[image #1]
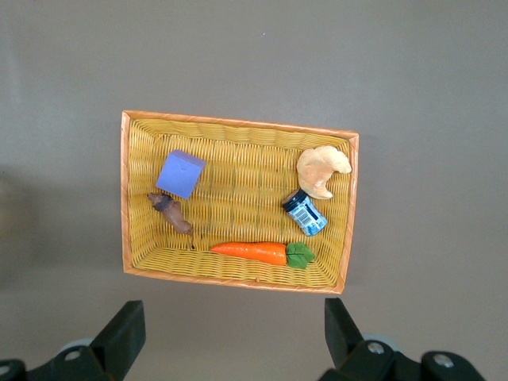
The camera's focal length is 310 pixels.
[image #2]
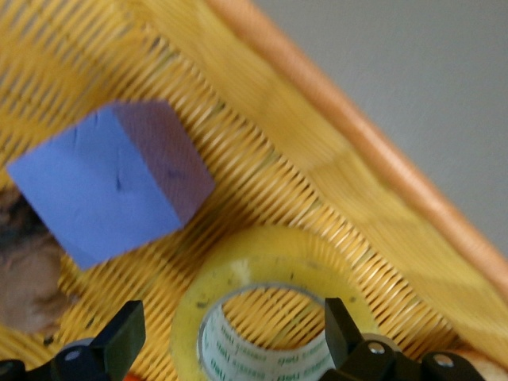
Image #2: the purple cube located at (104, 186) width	6 cm
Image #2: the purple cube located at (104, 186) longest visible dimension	8 cm
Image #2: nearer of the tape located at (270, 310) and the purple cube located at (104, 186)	The purple cube
